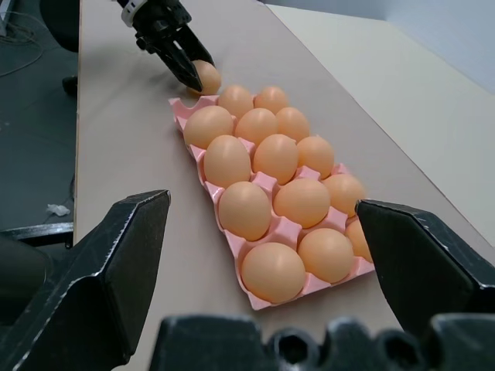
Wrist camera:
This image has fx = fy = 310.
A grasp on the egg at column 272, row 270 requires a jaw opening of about 42 millimetres.
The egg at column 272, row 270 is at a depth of 192 millimetres.
